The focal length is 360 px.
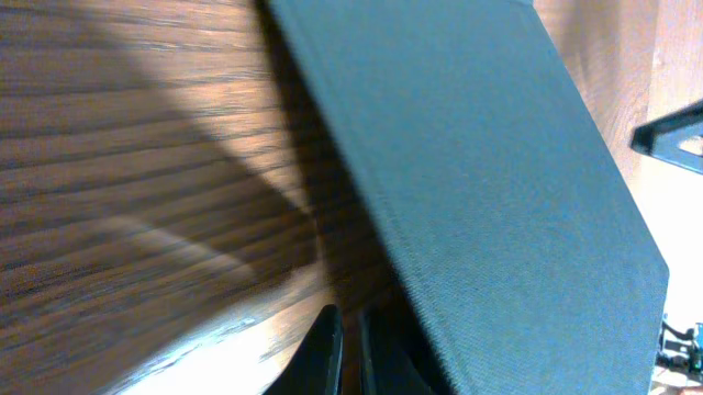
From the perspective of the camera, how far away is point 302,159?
0.363 ft

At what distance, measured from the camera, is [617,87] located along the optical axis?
48.2cm

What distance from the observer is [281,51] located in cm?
10.1

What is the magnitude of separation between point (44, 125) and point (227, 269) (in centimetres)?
5.1

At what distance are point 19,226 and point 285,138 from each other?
0.203ft

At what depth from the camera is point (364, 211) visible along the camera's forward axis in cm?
13.3

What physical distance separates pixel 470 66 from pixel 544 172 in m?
0.051

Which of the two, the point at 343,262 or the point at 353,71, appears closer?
the point at 353,71

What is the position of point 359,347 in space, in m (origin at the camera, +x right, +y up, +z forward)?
(0.002, -0.059, 0.140)

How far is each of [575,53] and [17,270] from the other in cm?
38.9

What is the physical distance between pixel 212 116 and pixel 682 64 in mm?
930

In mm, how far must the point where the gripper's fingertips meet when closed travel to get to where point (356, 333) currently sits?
47

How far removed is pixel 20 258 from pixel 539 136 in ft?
0.554

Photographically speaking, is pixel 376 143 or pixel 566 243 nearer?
pixel 376 143

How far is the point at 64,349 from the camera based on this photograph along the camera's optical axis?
72mm

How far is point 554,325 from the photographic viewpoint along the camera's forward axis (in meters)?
0.106

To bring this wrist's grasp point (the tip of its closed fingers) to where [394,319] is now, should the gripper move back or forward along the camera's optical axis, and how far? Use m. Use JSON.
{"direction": "forward", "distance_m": 0.060}

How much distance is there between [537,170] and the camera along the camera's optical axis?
137 millimetres

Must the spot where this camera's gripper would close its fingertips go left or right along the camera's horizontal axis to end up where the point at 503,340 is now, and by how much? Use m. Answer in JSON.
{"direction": "right", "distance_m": 0.039}

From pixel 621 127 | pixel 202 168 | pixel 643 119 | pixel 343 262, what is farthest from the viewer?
pixel 643 119

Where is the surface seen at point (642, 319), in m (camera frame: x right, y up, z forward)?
(0.122, -0.052, 0.149)

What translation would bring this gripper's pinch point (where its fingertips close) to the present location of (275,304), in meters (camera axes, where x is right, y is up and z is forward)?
(-0.023, 0.001, 0.013)

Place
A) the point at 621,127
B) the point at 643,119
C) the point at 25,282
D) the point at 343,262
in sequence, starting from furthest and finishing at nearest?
the point at 643,119 > the point at 621,127 > the point at 343,262 > the point at 25,282

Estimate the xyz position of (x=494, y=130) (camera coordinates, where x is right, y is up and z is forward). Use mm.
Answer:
(50, 24, 127)

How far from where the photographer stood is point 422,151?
0.321 feet

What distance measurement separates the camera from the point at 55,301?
0.070 meters

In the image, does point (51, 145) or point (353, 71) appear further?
point (353, 71)
